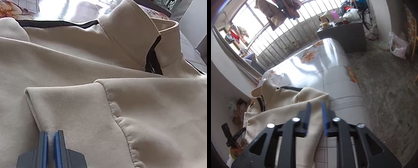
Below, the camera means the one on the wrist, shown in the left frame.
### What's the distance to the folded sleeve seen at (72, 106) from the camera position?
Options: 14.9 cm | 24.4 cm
14.9 cm

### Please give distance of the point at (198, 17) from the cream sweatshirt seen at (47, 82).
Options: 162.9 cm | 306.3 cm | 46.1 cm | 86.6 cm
162.9 cm

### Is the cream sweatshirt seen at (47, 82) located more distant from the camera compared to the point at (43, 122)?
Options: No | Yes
Yes

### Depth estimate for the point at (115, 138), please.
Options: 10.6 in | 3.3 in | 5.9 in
5.9 in

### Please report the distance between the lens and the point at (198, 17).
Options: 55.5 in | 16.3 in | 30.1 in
55.5 in

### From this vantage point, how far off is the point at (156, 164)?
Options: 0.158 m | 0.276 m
0.158 m

